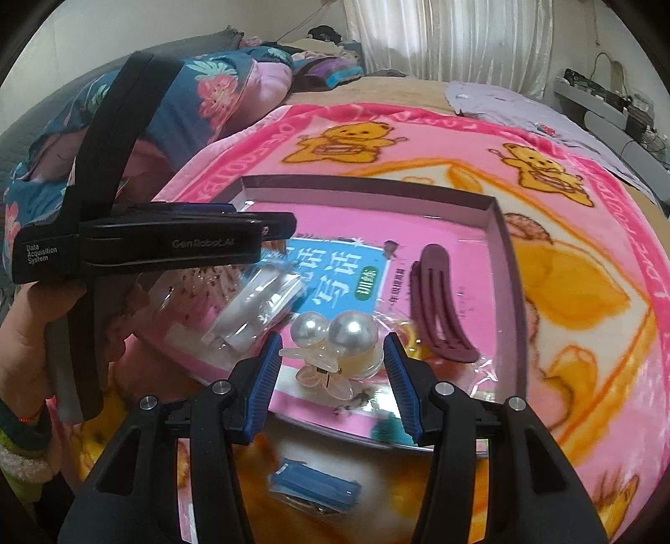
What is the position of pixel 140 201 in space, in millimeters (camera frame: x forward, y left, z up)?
(461, 450, 172)

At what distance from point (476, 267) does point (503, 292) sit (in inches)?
1.71

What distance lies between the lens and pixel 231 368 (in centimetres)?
16.0

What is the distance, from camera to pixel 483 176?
305mm

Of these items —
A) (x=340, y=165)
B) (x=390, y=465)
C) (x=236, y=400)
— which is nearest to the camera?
(x=236, y=400)

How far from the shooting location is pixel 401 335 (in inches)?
6.09

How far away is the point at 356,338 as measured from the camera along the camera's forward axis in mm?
108

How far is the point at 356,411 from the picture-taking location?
138 millimetres

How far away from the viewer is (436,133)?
42.1 centimetres

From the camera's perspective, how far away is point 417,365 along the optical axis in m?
0.089

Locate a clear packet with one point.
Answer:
[314, 486]

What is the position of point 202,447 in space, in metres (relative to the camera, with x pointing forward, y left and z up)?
(0.047, 0.033, -0.043)

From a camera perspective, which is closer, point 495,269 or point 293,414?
point 293,414

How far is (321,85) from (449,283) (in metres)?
1.171

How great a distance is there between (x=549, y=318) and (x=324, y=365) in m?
0.194

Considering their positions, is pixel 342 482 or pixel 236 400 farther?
pixel 342 482

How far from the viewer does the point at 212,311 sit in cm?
20.1

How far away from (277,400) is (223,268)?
11.4 centimetres
